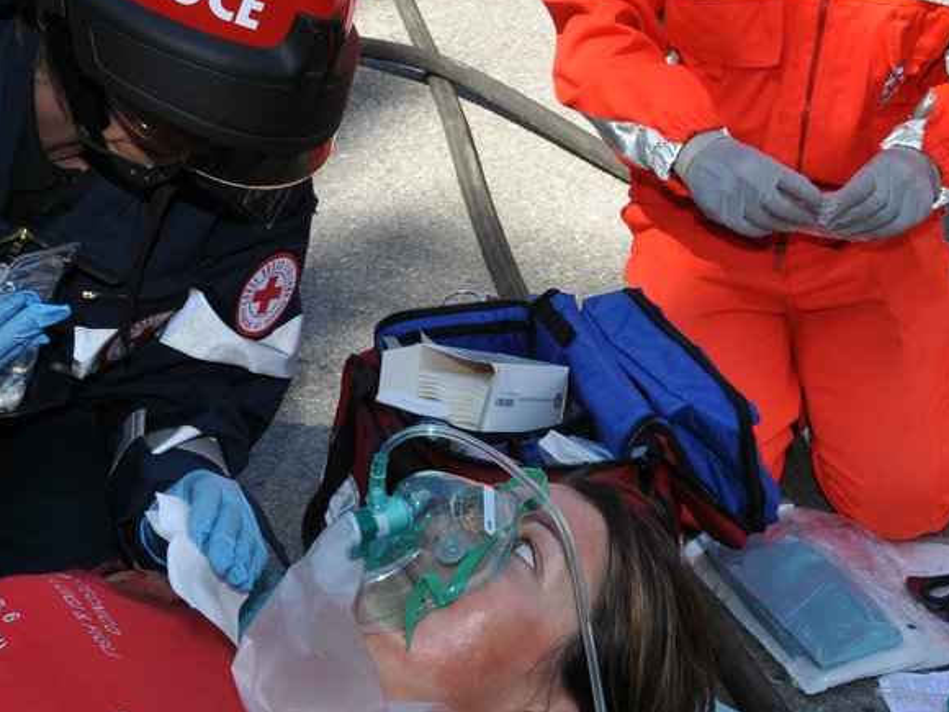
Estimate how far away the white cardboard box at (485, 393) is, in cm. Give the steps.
Endpoints: (379, 371), (567, 406)
Actual size ~ 29.4 cm
Size in the image = sqrt((567 - 379)**2 + (406 - 371)**2) = 191 px
Focal length ~ 2000 px
Depth = focal length * actual size / size in the image = 2000 * 29.4 / 191 = 307.9 cm
